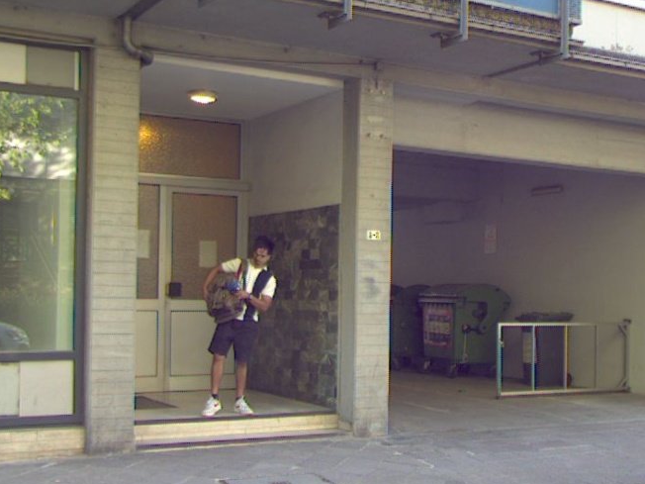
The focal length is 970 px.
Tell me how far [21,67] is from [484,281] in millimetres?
8982

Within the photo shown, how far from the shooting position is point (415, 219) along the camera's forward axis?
1806 centimetres

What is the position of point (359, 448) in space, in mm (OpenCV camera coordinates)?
(331, 1778, 8651)

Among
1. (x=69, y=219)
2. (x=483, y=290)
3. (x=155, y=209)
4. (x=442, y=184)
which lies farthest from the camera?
(x=442, y=184)

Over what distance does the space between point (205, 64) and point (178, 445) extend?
3.36 meters

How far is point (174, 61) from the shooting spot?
29.8ft

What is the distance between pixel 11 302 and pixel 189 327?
6.58ft

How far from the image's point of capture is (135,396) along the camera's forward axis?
9884 millimetres

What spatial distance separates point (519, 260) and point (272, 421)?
727 cm

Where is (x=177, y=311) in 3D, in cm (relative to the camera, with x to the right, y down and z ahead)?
(-165, 77, 1119)

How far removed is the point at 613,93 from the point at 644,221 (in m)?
2.65

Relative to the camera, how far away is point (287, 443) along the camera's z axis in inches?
340

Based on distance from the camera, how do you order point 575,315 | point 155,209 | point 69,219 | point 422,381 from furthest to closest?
point 575,315, point 422,381, point 155,209, point 69,219

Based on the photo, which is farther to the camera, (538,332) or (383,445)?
(538,332)

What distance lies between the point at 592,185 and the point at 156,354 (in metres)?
6.85

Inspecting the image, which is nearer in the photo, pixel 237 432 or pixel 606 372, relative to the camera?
pixel 237 432

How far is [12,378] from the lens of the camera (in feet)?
26.2

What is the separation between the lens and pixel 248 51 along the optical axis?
8.95m

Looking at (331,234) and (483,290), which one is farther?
(483,290)

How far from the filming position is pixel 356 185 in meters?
9.48

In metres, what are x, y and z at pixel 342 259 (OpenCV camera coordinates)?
(0.20, 0.17, 9.51)

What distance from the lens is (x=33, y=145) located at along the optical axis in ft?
30.9

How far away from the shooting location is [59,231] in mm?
8798
